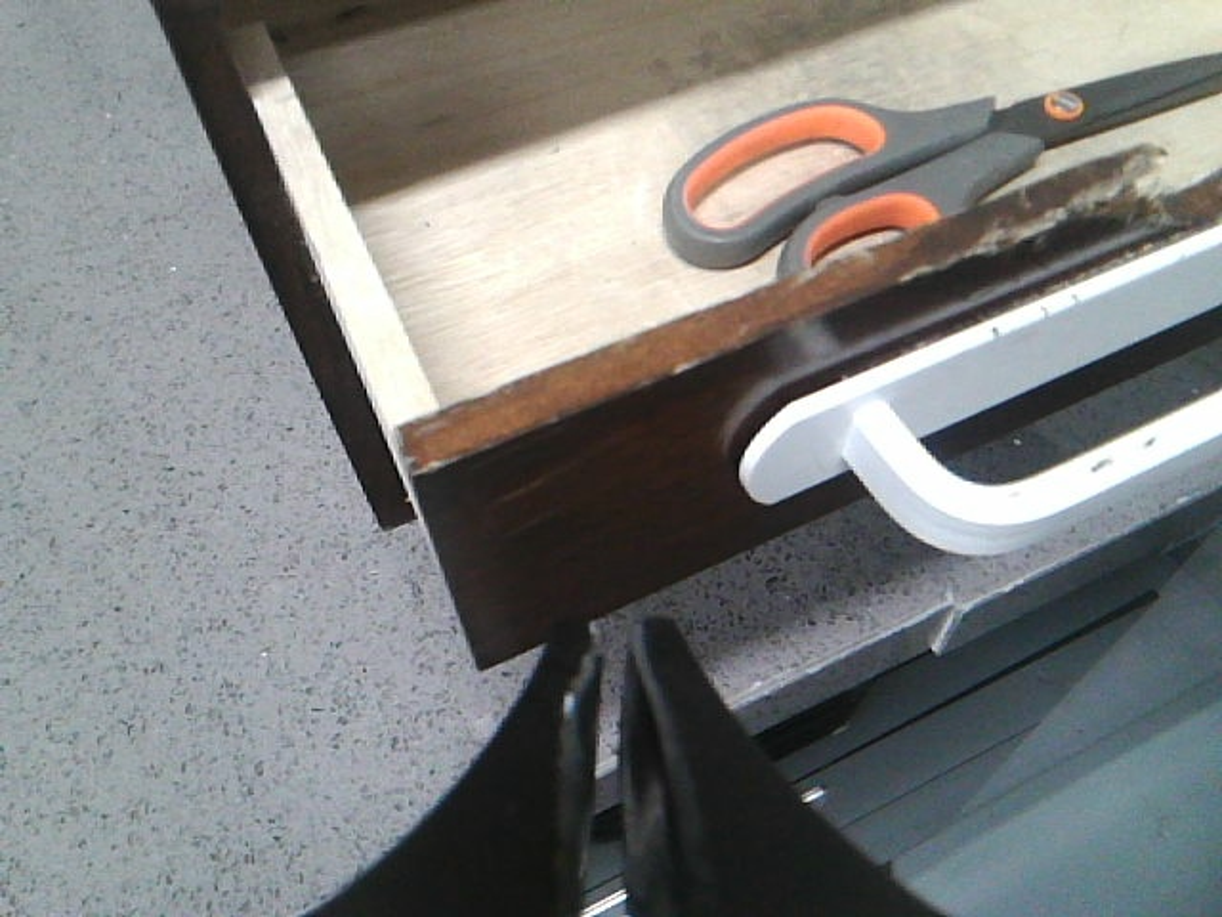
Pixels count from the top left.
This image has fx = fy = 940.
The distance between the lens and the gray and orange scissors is 10.5 in.
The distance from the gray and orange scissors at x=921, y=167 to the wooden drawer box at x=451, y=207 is 5.3 in.
